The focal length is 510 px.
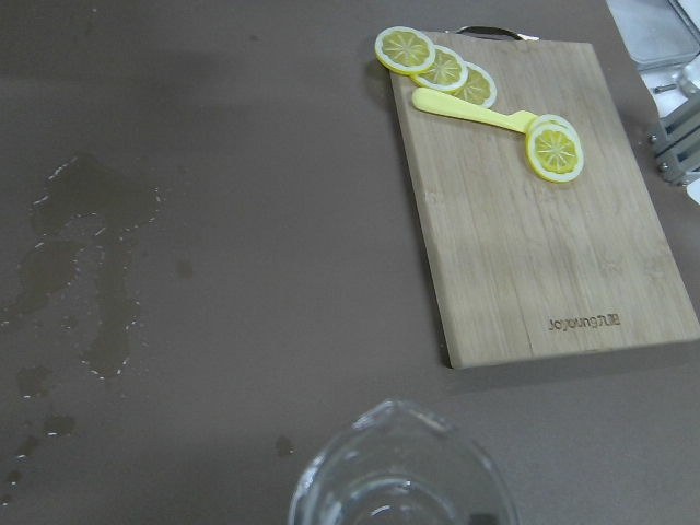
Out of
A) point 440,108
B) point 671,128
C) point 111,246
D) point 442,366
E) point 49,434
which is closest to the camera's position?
point 49,434

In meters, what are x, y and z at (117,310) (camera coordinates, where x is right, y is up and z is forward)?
(-0.165, -0.035, 0.357)

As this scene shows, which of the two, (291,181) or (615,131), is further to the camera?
(615,131)

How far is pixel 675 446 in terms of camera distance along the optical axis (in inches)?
16.50

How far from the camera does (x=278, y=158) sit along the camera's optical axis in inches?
17.00

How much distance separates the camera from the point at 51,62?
415mm

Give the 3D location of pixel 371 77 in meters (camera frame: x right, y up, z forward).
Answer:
(0.019, 0.178, 0.488)

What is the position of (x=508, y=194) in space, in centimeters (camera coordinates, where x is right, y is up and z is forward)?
(14.0, 6.0, 45.3)

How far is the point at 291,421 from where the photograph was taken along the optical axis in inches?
14.06

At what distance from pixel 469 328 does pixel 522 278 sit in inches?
2.72

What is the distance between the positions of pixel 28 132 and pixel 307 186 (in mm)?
218

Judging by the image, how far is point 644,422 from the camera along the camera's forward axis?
0.42 metres

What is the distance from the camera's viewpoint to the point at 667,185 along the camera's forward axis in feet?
1.70

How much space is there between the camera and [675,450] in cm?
41.8

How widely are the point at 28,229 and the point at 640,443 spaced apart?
1.646ft

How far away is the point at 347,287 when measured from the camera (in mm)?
404

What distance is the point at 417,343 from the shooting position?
0.40 m

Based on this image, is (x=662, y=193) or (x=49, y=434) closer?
(x=49, y=434)

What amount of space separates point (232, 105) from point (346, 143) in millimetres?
104

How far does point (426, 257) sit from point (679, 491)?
277 millimetres

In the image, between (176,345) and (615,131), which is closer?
(176,345)

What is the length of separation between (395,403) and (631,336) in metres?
0.21

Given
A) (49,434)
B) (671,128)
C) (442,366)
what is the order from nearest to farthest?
(49,434) < (442,366) < (671,128)
